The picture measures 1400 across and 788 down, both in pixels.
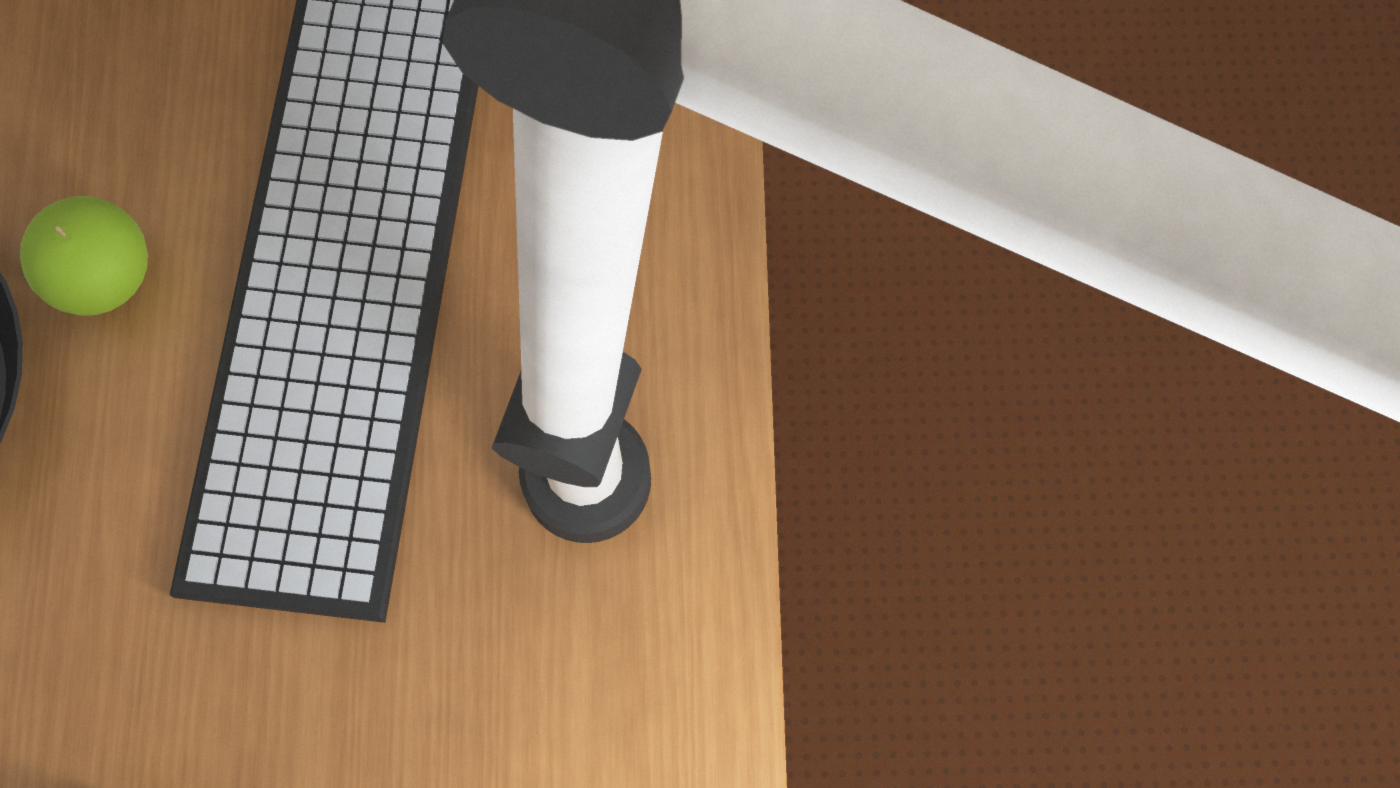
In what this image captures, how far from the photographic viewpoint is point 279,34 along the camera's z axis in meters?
1.089

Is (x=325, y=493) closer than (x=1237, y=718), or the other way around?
(x=325, y=493)

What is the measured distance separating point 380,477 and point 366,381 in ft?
0.206

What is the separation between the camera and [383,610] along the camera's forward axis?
0.963 meters

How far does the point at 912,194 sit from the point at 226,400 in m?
0.686

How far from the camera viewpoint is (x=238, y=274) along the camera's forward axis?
1025 mm

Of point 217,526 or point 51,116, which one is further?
point 51,116

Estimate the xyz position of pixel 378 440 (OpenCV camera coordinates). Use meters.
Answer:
(-0.198, 0.029, 0.989)

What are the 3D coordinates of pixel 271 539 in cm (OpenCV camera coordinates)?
(-25.9, 8.8, 97.1)

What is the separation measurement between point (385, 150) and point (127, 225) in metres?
0.167

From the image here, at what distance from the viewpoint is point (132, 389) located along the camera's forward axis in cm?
101.6

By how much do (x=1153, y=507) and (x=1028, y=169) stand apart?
4.699ft

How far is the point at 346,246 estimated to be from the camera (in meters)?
1.026

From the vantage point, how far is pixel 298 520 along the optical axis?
97.4 centimetres

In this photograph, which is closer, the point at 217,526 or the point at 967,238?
the point at 217,526

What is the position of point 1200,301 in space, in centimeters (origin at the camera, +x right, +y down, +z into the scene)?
(12.8, -2.4, 41.1)

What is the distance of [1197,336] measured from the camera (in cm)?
181.4

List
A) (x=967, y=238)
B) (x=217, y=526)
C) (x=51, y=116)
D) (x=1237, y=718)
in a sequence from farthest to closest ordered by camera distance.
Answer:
(x=967, y=238) → (x=1237, y=718) → (x=51, y=116) → (x=217, y=526)

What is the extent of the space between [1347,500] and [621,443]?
1097 mm

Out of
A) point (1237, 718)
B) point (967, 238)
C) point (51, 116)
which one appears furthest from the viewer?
point (967, 238)

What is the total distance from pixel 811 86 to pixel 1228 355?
152.4cm

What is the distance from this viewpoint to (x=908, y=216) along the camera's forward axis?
185.6 cm

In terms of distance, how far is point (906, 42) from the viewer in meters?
0.395
